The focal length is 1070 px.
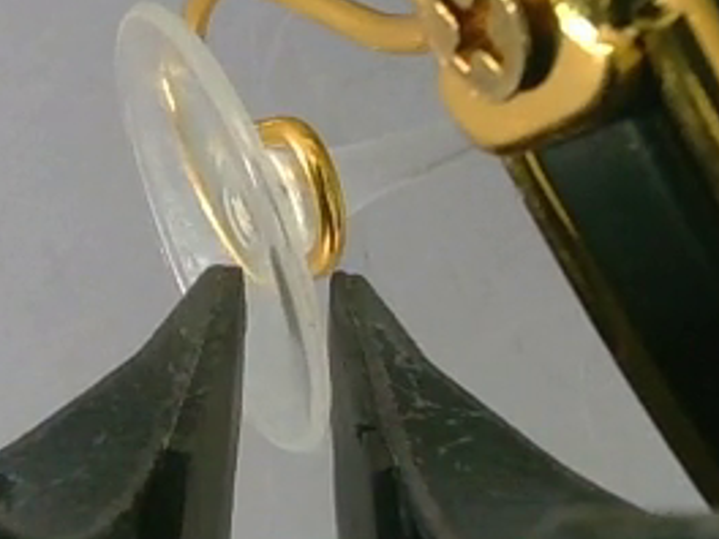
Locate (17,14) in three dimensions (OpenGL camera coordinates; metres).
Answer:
(-0.142, 0.105, -0.425)

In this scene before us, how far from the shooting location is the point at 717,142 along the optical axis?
0.185 feet

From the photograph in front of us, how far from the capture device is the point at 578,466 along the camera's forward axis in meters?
0.450

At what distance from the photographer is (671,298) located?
0.062 m

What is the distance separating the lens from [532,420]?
0.449m

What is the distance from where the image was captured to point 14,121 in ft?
1.356

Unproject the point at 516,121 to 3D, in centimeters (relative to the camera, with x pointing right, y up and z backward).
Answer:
(0.9, 0.9, -6.1)

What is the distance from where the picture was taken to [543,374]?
456 millimetres

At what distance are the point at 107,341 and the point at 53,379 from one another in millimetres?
24

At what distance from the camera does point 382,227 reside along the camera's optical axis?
1.478 feet

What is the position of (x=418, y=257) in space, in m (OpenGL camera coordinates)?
(0.024, 0.006, -0.452)

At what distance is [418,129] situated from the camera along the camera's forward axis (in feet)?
1.535

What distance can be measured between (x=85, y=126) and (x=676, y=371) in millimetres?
385

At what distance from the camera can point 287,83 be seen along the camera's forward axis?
17.90 inches

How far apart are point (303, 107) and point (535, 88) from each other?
401mm
